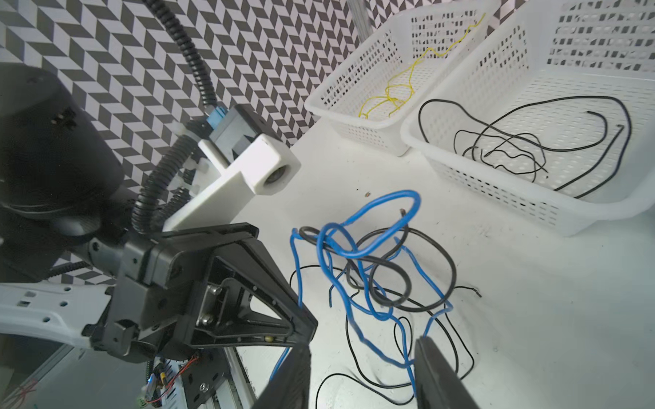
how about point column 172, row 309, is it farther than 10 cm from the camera yep
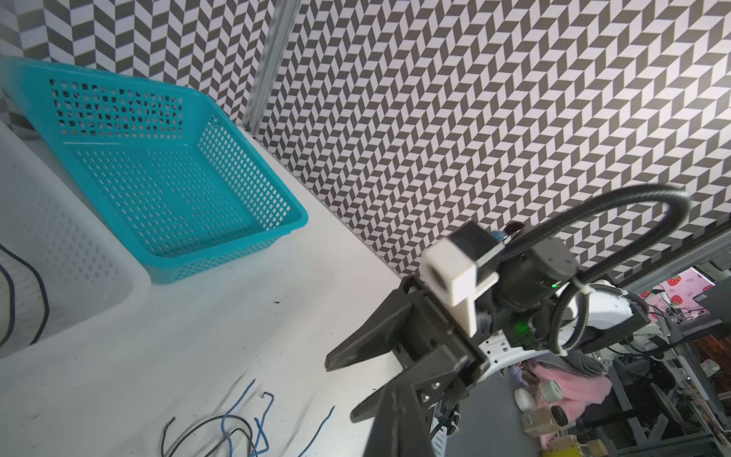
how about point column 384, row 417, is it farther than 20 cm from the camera nope
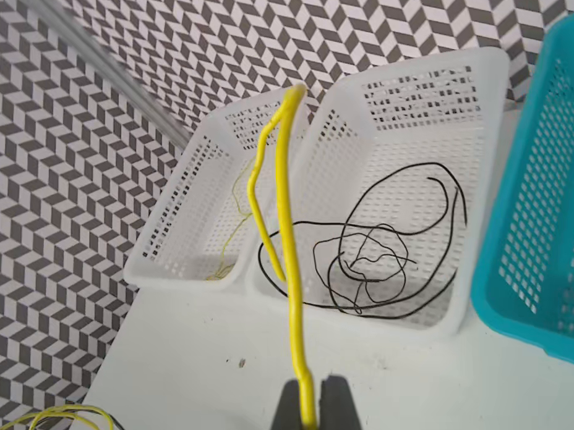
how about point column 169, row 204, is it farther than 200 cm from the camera nope
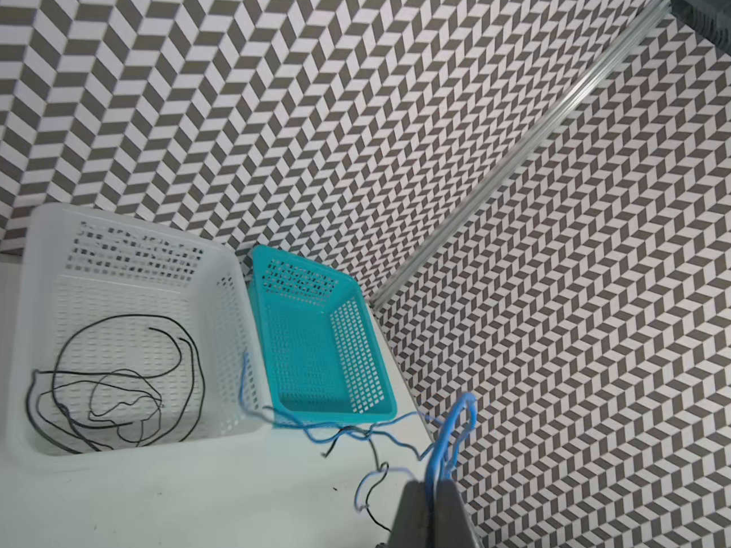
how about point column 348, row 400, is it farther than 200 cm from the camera nope
